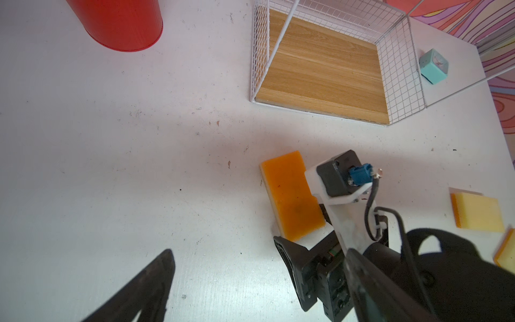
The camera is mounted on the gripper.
Operator: Which side of the orange sponge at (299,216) is the red cup not on, left or right?
Robot: Right.
Operator: A graduated filter darkens the photo progressively toward its bottom edge. Which of the orange sponge or the red cup gets darkened more?
Robot: The orange sponge.
Operator: Judged from the camera's view, is the sentence 'the orange sponge is not on the gripper's left' true or false?
Robot: True.
Operator: Drag the red cup horizontally toward the nearest side edge of the frame. Which of its sides is at the back, left or right?
Robot: Right.
